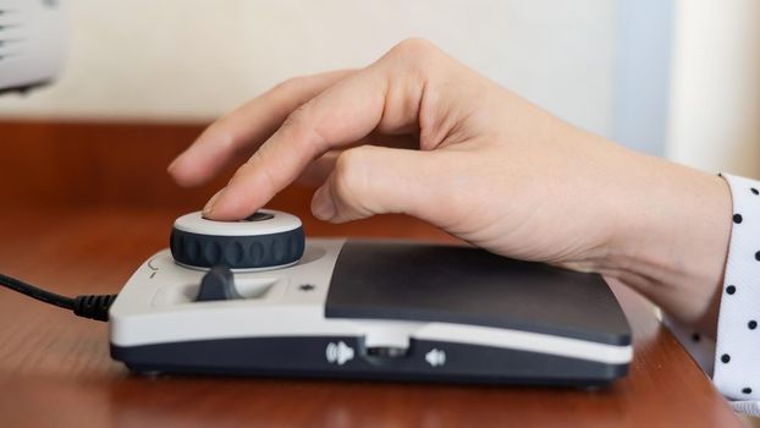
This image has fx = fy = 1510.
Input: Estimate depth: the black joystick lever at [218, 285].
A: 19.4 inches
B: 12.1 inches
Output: A: 19.4 inches
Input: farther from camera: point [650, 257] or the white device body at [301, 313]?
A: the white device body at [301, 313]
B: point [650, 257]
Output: B: point [650, 257]
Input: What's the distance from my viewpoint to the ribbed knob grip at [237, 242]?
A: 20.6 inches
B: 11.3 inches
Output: A: 20.6 inches
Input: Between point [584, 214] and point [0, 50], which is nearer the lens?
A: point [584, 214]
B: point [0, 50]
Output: A: point [584, 214]
